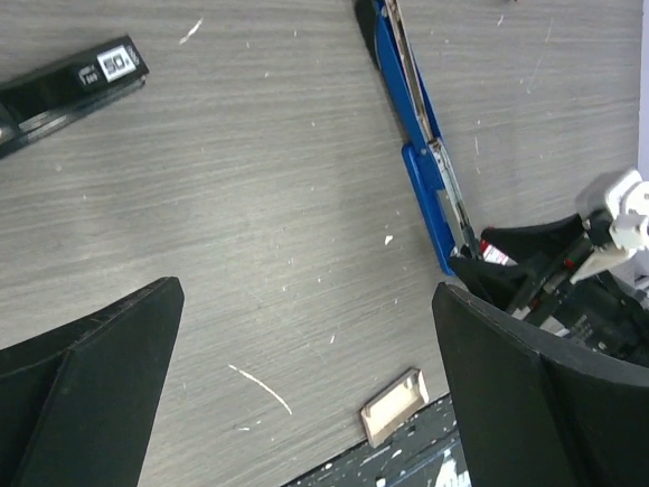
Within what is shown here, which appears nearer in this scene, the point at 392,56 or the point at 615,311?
the point at 615,311

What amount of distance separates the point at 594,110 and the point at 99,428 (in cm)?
68.7

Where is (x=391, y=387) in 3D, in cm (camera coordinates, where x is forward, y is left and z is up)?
(44.1, -6.6, -14.4)

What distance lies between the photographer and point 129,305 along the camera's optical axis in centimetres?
11.2

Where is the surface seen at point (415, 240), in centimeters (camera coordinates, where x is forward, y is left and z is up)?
(43.8, -9.0, 0.3)

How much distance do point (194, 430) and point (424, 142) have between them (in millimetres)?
307

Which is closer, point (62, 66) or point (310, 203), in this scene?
point (62, 66)

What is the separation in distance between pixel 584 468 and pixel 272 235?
295 mm

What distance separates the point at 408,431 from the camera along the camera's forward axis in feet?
1.534

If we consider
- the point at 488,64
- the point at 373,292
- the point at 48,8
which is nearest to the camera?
the point at 48,8

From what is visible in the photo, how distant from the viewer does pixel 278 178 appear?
347mm

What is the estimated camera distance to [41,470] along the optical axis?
7.3 centimetres

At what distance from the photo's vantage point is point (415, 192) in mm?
429

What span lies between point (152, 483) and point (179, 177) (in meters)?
0.225

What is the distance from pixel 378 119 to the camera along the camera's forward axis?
1.296 feet

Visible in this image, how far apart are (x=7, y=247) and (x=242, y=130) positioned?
17.0cm

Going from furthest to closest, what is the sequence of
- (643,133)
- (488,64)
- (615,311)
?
(643,133) > (488,64) > (615,311)

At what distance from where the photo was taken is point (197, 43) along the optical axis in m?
0.300

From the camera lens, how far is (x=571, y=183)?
1.910 ft

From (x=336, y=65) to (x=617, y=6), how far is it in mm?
482

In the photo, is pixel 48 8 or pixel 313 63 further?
pixel 313 63

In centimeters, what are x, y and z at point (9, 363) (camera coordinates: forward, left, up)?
(7.4, 5.4, -2.1)

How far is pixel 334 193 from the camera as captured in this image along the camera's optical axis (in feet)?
1.239
